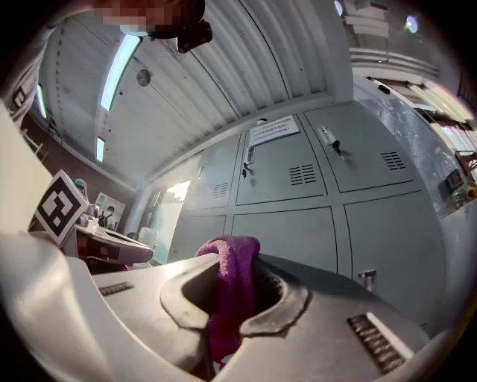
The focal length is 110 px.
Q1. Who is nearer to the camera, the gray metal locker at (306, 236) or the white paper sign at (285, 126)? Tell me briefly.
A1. The gray metal locker, I think.

